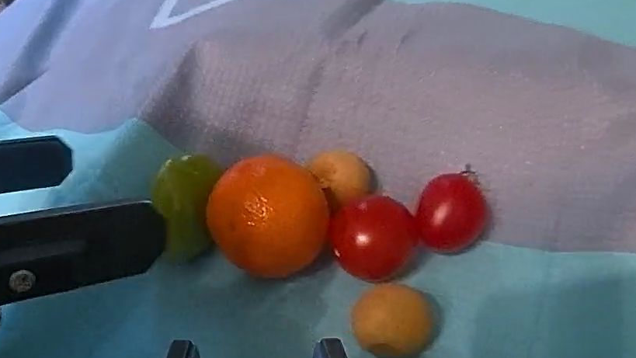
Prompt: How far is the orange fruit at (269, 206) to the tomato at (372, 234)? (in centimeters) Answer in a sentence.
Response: The distance of the orange fruit at (269, 206) from the tomato at (372, 234) is about 3.7 cm.

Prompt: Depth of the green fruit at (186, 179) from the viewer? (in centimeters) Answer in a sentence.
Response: Along the camera's viewing axis, the green fruit at (186, 179) is 18.6 cm out.

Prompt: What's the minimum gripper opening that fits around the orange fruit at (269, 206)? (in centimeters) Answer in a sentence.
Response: The orange fruit at (269, 206) measures 4.2 cm across.

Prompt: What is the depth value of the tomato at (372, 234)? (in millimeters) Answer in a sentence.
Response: The tomato at (372, 234) appears at a camera distance of 162 mm.

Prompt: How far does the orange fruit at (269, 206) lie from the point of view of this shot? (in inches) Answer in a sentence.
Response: The camera sees the orange fruit at (269, 206) at a depth of 6.3 in.

